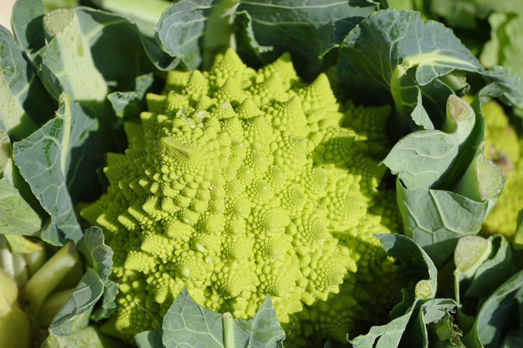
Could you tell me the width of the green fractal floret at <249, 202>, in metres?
0.149 metres
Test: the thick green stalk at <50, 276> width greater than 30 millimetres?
no
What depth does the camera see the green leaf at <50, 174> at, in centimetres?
32.5 centimetres
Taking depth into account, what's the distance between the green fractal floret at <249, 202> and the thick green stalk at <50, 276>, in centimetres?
11.9 centimetres
